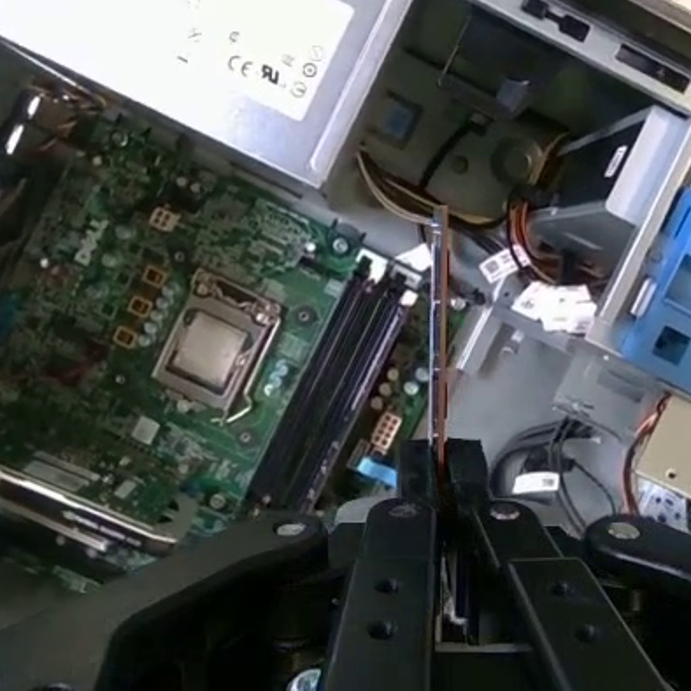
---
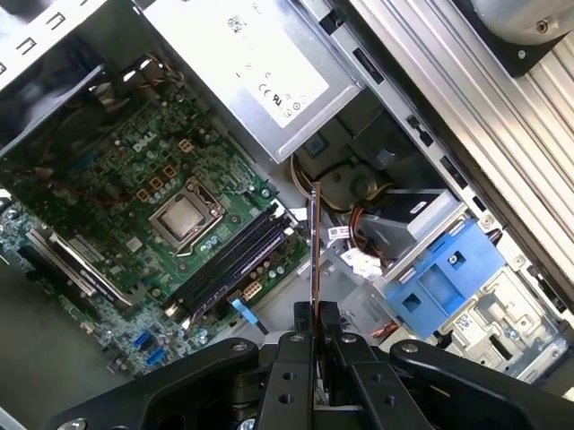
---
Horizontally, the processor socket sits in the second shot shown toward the left.
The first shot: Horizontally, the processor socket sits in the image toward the left.
